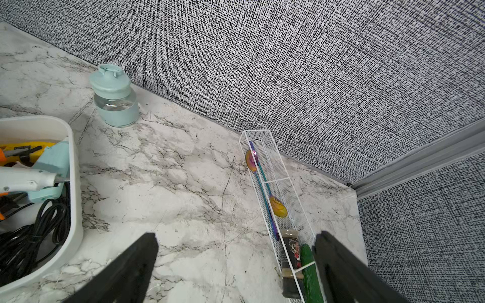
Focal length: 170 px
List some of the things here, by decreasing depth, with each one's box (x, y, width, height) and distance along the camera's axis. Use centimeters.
white wire basket: [239, 130, 77, 173]; 46.9 cm
light blue jar: [89, 64, 50, 63]; 34.8 cm
green cucumber: [301, 244, 24, 59]; 32.2 cm
light blue plastic object: [27, 141, 42, 62]; 29.4 cm

